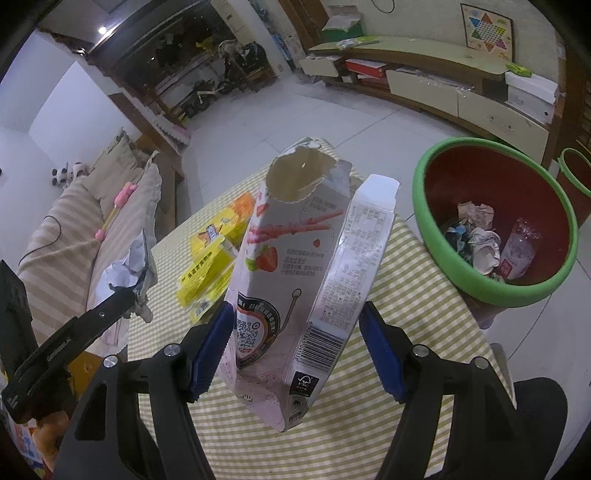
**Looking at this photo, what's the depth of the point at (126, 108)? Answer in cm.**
134.6cm.

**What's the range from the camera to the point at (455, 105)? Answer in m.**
0.723m.

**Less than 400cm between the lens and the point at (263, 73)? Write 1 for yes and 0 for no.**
1

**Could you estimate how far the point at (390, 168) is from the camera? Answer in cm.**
89.4cm.

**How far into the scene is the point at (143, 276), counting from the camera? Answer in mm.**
168mm.

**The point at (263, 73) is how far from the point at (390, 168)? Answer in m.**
2.537m.

